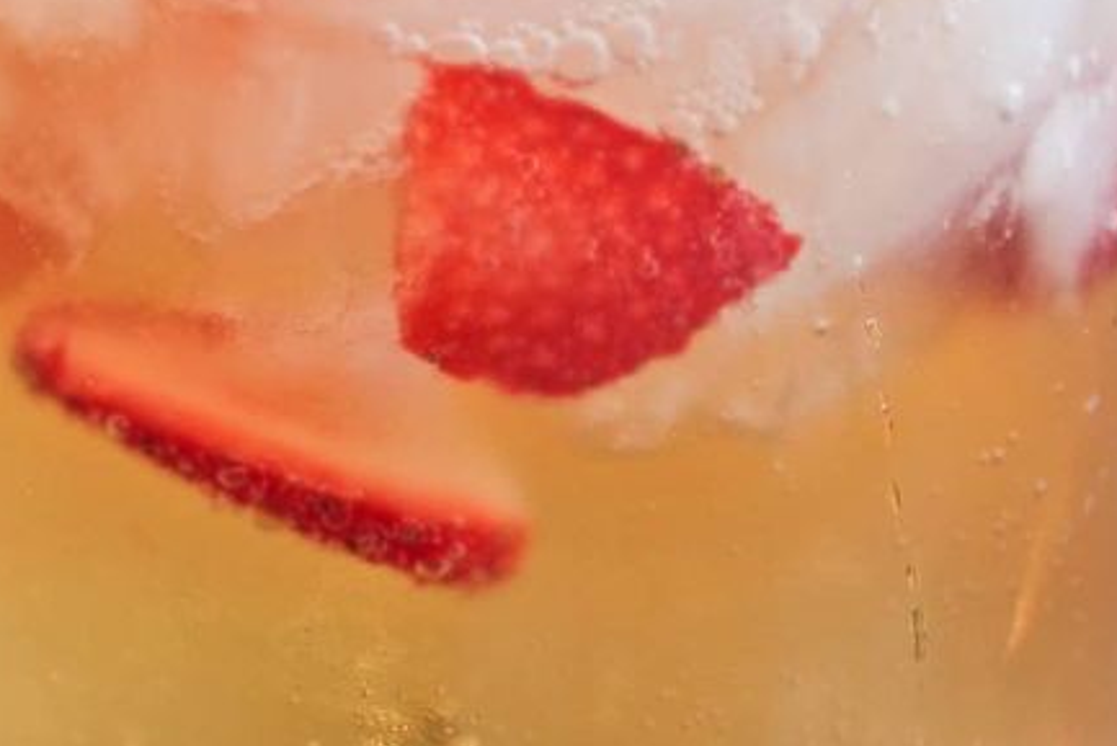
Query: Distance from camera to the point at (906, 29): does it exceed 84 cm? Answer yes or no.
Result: no
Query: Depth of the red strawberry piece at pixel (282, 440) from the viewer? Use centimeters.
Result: approximately 39.0 cm
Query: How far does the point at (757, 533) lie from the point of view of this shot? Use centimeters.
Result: approximately 39.3 cm
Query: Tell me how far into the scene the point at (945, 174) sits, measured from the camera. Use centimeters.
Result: approximately 39.5 cm
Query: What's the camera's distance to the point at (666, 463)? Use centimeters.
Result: approximately 38.9 cm
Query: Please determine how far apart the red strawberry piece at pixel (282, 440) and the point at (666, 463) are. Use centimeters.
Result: approximately 2.8 cm
